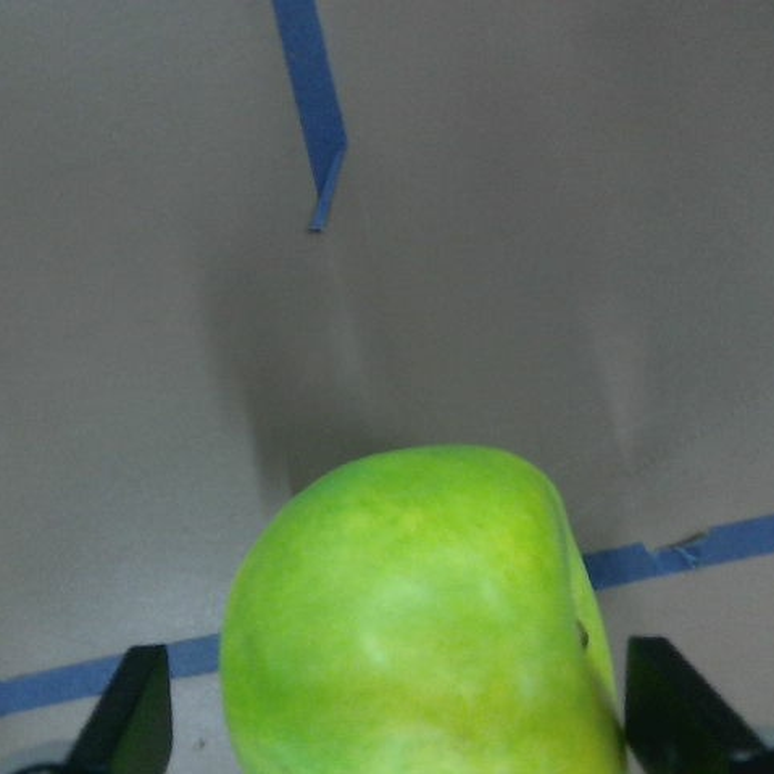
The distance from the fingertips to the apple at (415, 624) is 26 millimeters.
